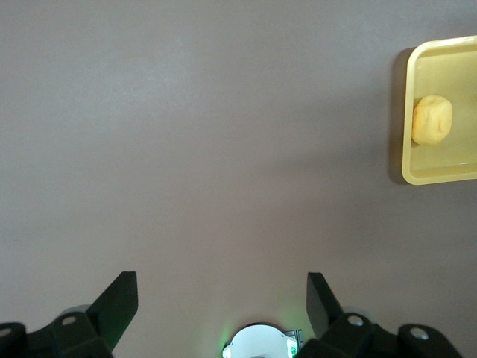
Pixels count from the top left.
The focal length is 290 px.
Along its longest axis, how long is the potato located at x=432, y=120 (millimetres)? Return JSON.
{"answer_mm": 90}
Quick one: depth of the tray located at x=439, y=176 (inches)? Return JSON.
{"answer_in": 22.6}
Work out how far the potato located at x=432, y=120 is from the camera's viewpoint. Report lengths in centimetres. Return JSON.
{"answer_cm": 52.0}
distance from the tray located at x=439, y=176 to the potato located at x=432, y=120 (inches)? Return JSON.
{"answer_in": 4.9}
